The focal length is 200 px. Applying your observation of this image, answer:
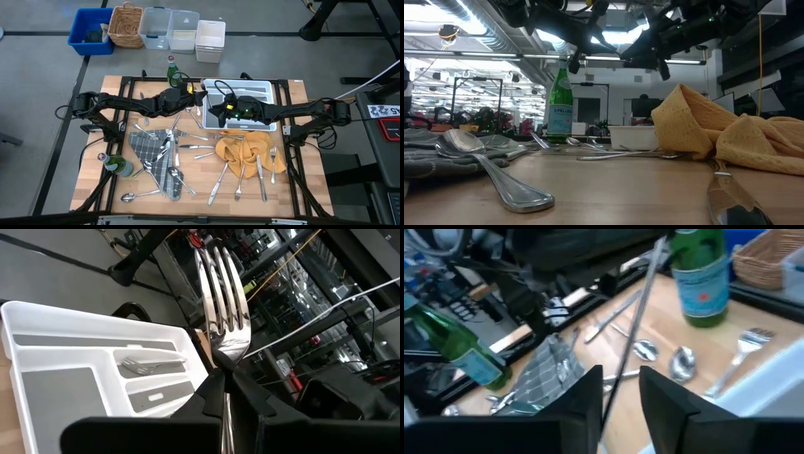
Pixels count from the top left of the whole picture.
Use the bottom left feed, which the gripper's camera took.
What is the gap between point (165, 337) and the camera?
0.523 metres

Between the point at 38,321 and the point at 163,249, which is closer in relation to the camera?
the point at 38,321

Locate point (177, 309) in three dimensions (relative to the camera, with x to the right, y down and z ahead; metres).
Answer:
(-0.337, -0.484, 2.854)

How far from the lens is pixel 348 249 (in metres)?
2.669

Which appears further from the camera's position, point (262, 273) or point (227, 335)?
point (262, 273)

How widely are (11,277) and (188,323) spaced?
74.92 inches

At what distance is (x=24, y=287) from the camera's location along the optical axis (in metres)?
1.232

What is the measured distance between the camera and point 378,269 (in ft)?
8.268

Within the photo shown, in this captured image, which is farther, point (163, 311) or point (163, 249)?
point (163, 249)

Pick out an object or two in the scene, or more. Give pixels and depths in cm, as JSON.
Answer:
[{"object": "fork", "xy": [222, 311], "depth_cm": 10.7}]

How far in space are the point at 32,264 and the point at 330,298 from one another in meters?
3.539

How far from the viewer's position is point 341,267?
2.984 metres

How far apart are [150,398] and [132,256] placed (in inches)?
77.75

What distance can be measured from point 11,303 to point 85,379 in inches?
5.29

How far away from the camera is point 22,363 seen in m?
0.243

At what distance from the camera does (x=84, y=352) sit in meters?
0.298

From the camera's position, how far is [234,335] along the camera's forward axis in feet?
0.356

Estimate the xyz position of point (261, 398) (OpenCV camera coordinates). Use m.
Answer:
(0.020, 0.019, 0.070)
